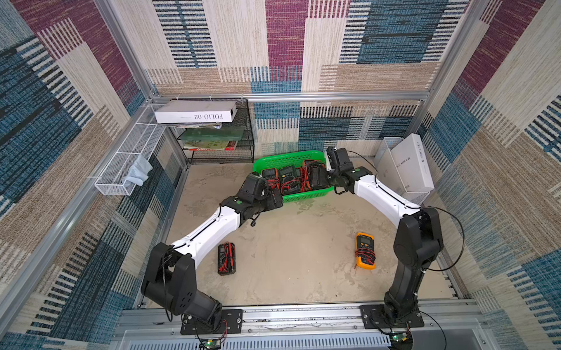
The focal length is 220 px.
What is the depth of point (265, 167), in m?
1.122
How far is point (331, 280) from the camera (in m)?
0.836
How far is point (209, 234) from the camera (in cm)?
50.7
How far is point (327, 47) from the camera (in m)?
0.819
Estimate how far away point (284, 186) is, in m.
1.005
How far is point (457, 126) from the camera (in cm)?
83.6
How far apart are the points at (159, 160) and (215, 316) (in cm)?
72.4
